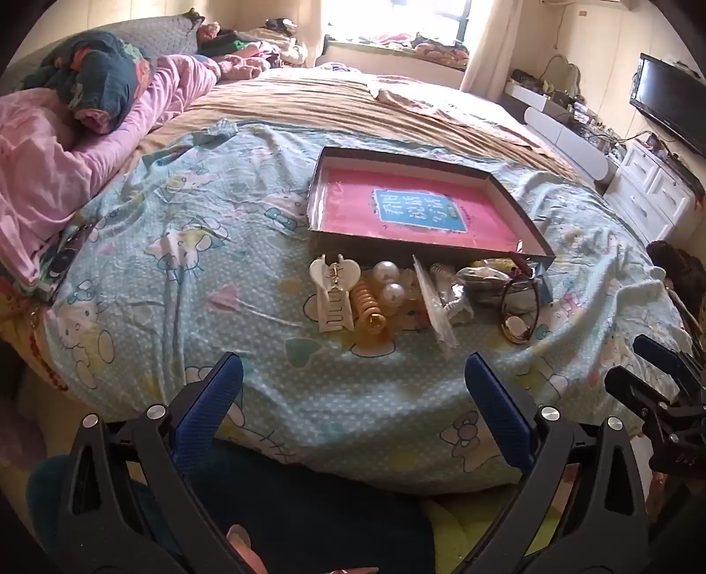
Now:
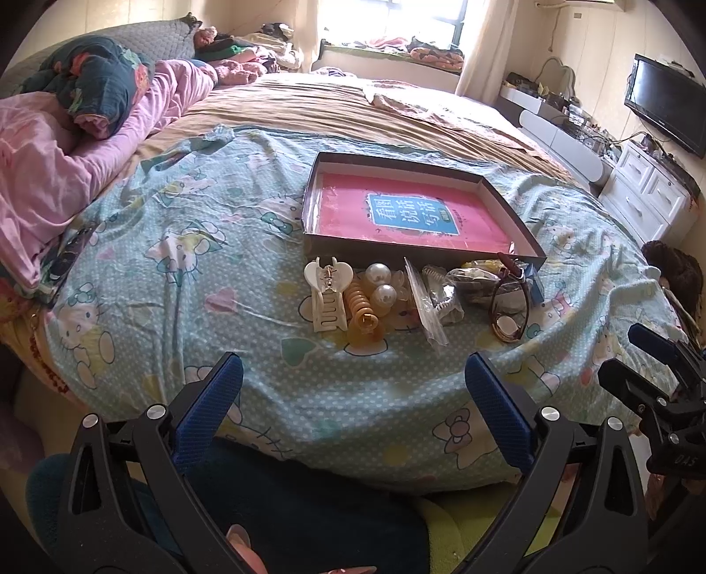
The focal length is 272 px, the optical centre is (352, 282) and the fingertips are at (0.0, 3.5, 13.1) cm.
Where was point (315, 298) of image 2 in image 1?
[320, 297]
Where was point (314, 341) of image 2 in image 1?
[320, 342]
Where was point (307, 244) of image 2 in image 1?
[313, 241]
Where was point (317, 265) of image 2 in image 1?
[323, 262]
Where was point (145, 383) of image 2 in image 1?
[145, 383]
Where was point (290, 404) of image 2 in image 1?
[294, 407]
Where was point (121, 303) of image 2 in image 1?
[121, 302]
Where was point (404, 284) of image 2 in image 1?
[413, 283]
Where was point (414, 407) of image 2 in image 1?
[423, 411]
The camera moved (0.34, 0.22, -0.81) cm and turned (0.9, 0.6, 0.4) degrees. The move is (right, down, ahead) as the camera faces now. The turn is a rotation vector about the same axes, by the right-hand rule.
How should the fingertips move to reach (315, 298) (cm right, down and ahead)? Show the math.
Match in image 1: (320, 297)
Lens distortion: small
Without the rotation = (320, 297) rotated by (-0.9, -0.6, -0.4) degrees = (317, 302)
Parallax in y = 302 - 298 = 4 px, too small to triangulate
Depth ~ 23.9 cm
Right of the camera = (x - centre x) * depth / focal length = (315 - 352) * 23.9 / 272 = -3.3 cm
Down from the camera = (y - centre y) * depth / focal length = (298 - 282) * 23.9 / 272 = 1.4 cm
From the fingertips = (right, down, depth) - fingertips = (-3.3, 1.4, 23.9) - (0.0, 3.5, 13.1) = (-3.3, -2.1, 10.8) cm
Between the fingers? no
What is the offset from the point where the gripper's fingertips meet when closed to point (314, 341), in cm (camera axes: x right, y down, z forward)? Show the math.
Match in image 1: (320, 342)
Lens distortion: small
Without the rotation = (320, 342) rotated by (-0.9, -0.6, -0.4) degrees = (317, 347)
Parallax in y = 347 - 341 = 6 px, too small to triangulate
Depth ~ 22.1 cm
Right of the camera = (x - centre x) * depth / focal length = (314 - 352) * 22.1 / 272 = -3.1 cm
Down from the camera = (y - centre y) * depth / focal length = (341 - 282) * 22.1 / 272 = 4.8 cm
From the fingertips = (right, down, depth) - fingertips = (-3.1, 4.8, 22.1) - (0.0, 3.5, 13.1) = (-3.1, 1.3, 9.0) cm
Between the fingers? no
